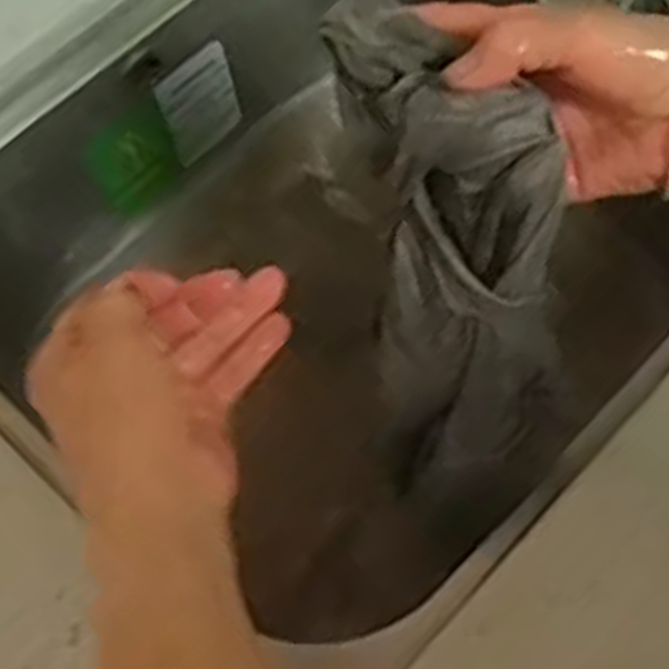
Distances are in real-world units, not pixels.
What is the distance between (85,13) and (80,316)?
1.069 feet

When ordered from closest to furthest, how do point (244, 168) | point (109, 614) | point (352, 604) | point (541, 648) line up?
point (109, 614), point (541, 648), point (352, 604), point (244, 168)

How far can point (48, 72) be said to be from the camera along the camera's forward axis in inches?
29.47

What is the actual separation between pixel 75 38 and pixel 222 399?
1.110 ft

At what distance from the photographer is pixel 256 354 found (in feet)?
1.72

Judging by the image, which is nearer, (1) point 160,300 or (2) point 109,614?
(2) point 109,614

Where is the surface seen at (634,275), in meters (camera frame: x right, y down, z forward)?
(0.209, -0.041, 0.828)

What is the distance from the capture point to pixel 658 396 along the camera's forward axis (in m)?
0.60

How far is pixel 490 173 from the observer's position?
18.60 inches

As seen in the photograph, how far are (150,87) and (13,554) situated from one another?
1.133 ft

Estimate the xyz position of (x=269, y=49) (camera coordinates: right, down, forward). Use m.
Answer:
(-0.046, -0.204, 0.859)

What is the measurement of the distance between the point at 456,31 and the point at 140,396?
18.7cm

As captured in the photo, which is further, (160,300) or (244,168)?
(244,168)

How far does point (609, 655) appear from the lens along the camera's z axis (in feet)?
1.86

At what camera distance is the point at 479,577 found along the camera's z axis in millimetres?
603

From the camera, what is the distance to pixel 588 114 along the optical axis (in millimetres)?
475

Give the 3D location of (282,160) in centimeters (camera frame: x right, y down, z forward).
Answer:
(-3.8, -12.9, 89.6)

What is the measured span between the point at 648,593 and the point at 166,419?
0.26 meters

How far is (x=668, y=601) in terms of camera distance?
57.5 centimetres

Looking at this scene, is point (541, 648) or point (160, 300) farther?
point (541, 648)

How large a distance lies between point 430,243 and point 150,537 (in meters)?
0.18

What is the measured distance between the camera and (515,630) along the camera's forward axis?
571mm

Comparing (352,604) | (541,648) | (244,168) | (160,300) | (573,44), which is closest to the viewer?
(573,44)
